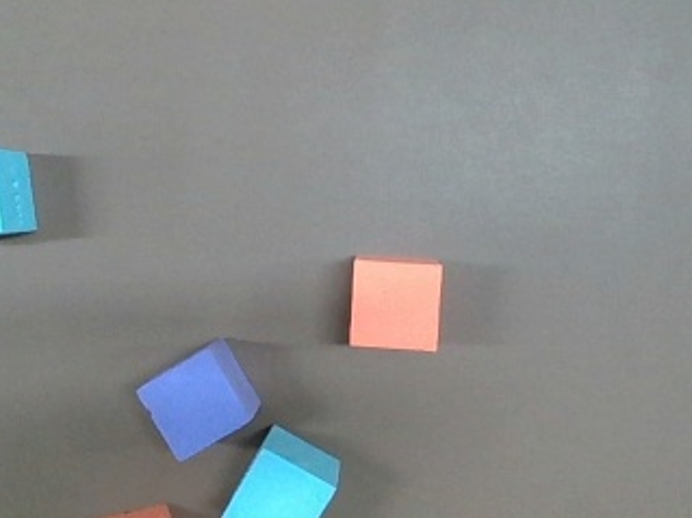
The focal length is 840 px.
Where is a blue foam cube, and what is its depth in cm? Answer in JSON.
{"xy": [285, 493], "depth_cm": 58.2}
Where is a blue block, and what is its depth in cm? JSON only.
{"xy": [202, 397], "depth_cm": 57.7}
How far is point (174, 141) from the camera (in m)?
0.623
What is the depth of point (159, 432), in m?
0.640
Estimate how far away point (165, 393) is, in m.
0.577
